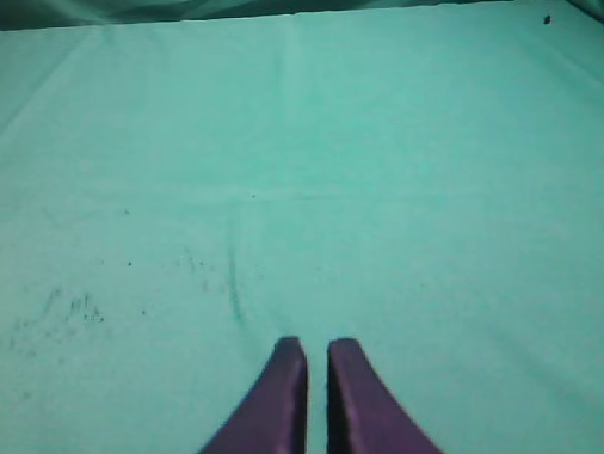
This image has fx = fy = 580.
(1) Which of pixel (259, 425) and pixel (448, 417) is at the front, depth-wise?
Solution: pixel (259, 425)
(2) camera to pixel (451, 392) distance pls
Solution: 27 cm
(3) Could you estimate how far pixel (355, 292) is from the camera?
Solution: 32 cm
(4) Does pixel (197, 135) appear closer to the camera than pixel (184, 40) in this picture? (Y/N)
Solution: Y
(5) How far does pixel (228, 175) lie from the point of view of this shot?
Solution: 42 cm
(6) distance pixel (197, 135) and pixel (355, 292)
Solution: 22 cm
